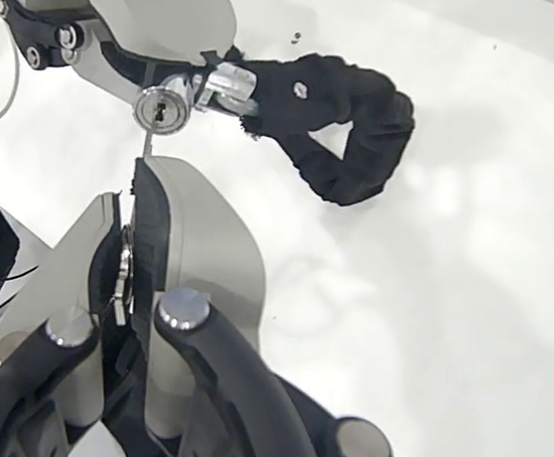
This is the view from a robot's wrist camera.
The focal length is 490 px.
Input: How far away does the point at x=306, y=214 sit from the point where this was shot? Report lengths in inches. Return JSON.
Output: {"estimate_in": 16}
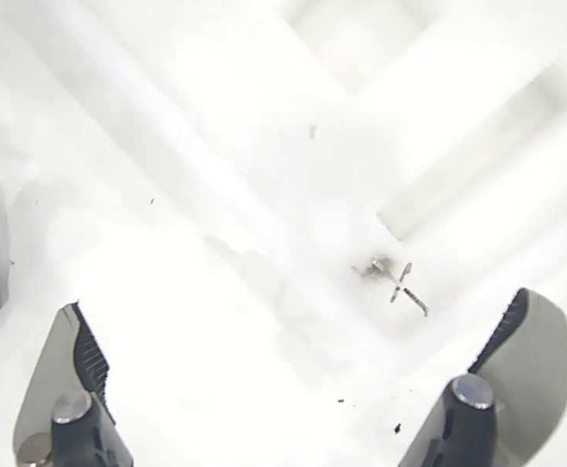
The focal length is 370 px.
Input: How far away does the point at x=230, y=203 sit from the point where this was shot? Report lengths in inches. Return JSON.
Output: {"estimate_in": 7}
